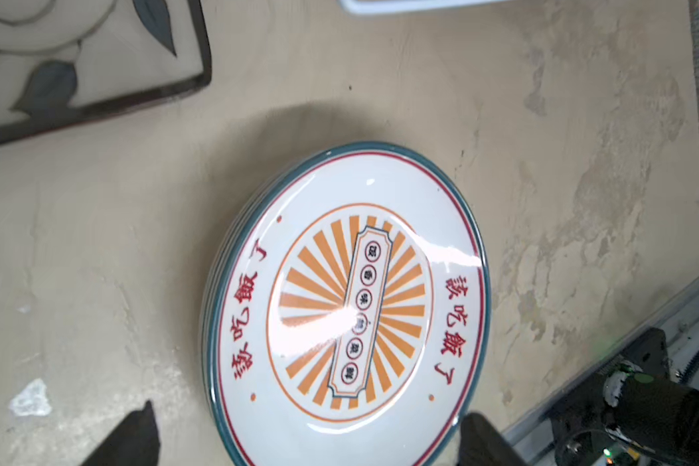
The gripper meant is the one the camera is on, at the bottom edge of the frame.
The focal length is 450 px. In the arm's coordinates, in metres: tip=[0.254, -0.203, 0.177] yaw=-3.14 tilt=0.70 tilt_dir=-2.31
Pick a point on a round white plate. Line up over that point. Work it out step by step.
Round white plate: at (346, 301)
Going straight down, the gripper lands at: (159, 295)
Offset right in the image ≈ 0.109 m
Offset up in the image ≈ -0.012 m
Image right, in the arm's axes = (cos(yaw), sin(yaw)) = (cos(-3.14), sin(-3.14)) = (-1.000, -0.002)
Image up, in the arm's axes = (-sin(yaw), cos(yaw)) = (0.002, -1.000)
Move = offset right × image right + offset up × image up = 0.109 × (-1.000, -0.002) + (-0.012) × (0.002, -1.000) = (-0.109, 0.012) m
New position = tip + move = (0.254, -0.203) + (-0.109, 0.012) = (0.145, -0.191) m
Distance to move = √((-0.109)² + 0.012²) = 0.110 m
Lined up to begin with (within 0.02 m)? 0.110 ≥ 0.02, so no
